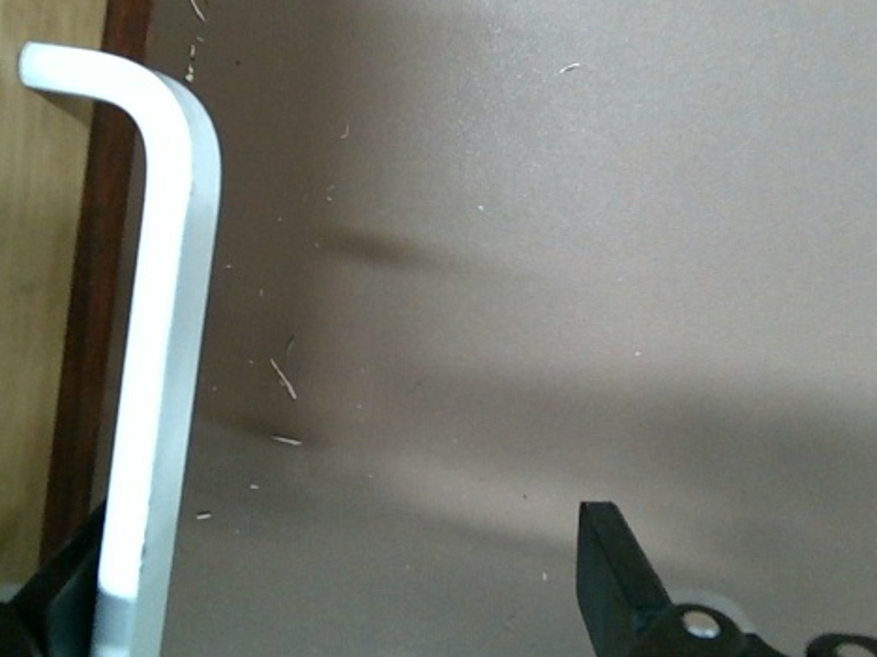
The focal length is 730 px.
Input: Is the white handle leftward or rightward of the gripper? Return JSON.
Output: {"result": "left"}
Input: Up or down, going by the wrist camera, to point the end effector at the white handle? Return JSON.
Output: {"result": "up"}
